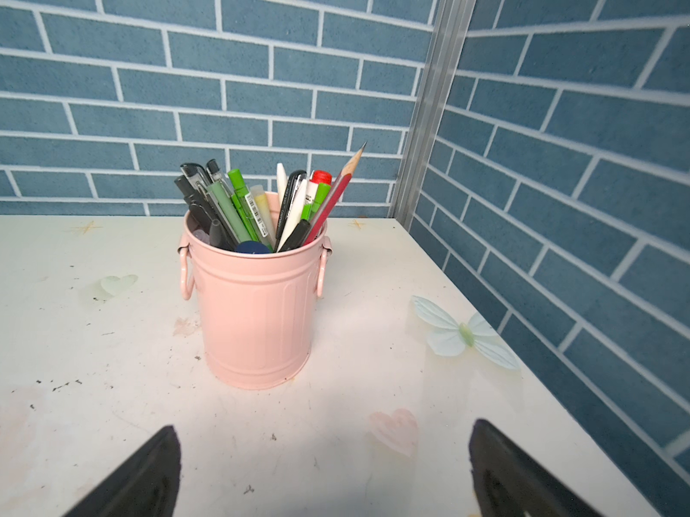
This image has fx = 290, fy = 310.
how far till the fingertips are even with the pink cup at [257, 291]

About 0.090 m, forward only.

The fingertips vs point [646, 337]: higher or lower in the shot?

The fingertips are lower in the shot.

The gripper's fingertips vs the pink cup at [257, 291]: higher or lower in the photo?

The gripper's fingertips are lower in the photo.

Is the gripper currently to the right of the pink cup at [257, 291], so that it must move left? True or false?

True

